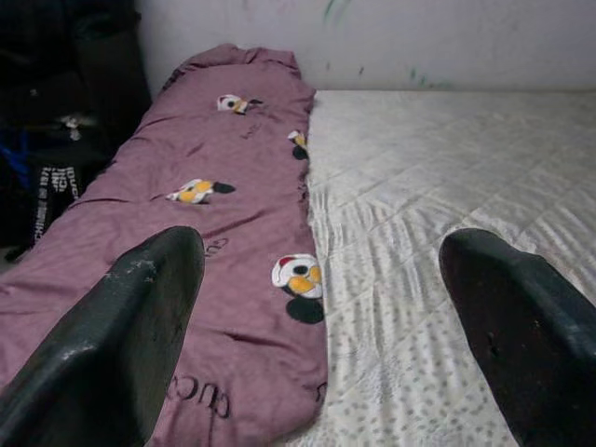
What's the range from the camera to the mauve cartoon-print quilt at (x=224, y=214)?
0.691 meters
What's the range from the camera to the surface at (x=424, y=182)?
0.825 meters
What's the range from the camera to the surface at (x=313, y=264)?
0.597 meters
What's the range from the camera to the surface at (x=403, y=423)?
0.410 meters
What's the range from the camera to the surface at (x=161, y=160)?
0.884 meters
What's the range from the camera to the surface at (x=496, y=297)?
0.074 meters
